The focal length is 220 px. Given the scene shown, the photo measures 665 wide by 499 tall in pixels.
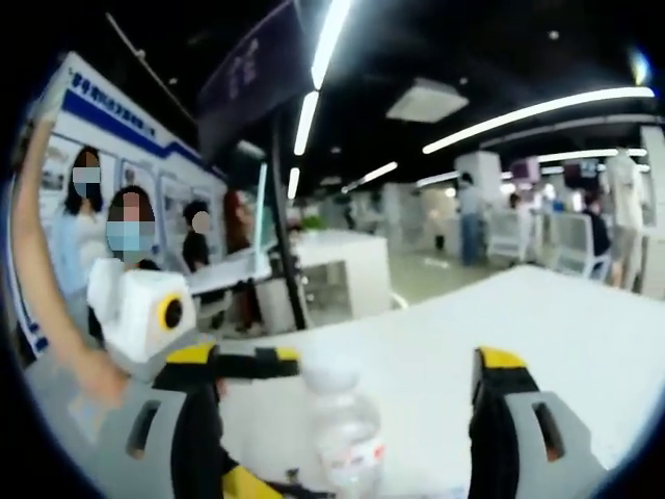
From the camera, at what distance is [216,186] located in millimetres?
4127

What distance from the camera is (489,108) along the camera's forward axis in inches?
98.75

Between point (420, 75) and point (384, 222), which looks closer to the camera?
point (420, 75)

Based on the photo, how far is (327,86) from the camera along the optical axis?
232.9 cm

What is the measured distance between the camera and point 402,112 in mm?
2682

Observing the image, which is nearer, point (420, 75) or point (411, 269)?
point (420, 75)

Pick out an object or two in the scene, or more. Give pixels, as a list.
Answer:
- blurred bottle (342, 426)

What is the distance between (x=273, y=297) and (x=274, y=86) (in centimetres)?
157.8

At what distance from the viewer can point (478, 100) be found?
235.8 cm

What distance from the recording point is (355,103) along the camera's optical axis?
2.807m

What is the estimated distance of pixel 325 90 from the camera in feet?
7.986

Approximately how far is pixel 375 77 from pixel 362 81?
0.193 meters

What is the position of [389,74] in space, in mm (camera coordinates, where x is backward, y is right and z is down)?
(-2057, 573, -2244)

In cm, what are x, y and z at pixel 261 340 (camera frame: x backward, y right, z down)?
(-46.1, -19.1, 20.4)

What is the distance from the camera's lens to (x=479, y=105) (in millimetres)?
2502

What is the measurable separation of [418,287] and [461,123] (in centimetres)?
324.6

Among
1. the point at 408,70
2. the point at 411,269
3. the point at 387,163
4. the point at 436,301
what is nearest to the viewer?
the point at 436,301

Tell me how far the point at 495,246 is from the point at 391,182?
3472 mm
